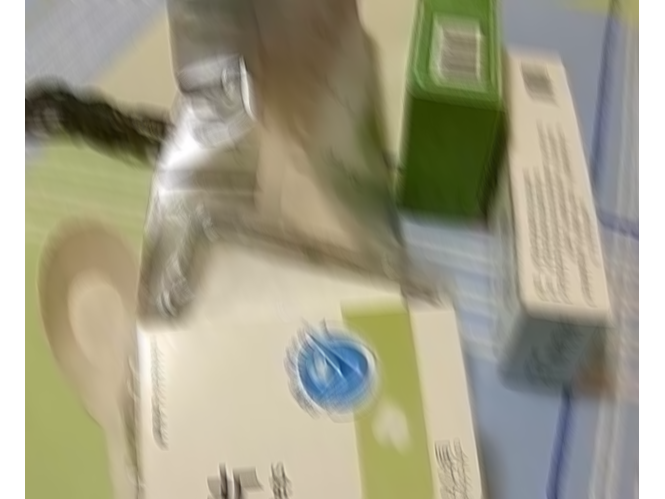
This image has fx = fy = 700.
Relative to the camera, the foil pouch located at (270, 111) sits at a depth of 21.9 cm.
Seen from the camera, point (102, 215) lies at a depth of 25.9 cm.
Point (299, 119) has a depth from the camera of 22.5 cm.
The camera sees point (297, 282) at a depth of 18.4 cm.
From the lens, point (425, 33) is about 24.0 cm away.
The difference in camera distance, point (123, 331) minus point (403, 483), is 8.7 cm.
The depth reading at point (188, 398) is 13.1 cm.
